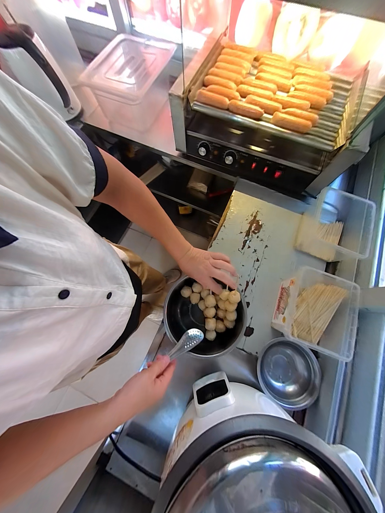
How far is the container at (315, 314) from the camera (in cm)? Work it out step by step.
Opposite edges: (277, 296), (357, 325)
Real size ~ 24.2 cm
Apparent size = sqrt((357 - 277)**2 + (325 - 296)**2) = 85 px
Focal length ~ 170 px
Depth = focal length * real size / apparent size = 170 * 24.2 / 85 = 48.4 cm
